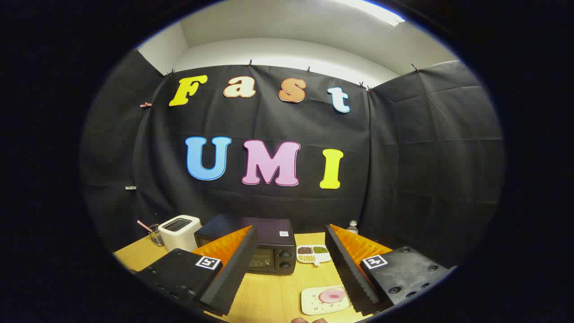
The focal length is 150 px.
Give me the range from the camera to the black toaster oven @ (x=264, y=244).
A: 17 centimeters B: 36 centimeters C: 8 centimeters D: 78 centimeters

B

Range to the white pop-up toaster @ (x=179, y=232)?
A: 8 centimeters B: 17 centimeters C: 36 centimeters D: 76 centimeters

C

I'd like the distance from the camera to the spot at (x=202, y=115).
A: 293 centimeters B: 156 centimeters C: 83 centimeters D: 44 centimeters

C

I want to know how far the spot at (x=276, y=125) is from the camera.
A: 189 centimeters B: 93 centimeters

B

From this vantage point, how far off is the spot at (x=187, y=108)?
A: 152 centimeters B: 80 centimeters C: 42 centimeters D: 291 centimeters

B

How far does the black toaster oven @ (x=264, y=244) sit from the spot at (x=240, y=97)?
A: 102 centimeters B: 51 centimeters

A

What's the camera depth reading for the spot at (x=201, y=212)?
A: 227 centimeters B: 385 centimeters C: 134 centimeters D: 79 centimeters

D

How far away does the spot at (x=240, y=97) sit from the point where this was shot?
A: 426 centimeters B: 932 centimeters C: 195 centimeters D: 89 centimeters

D

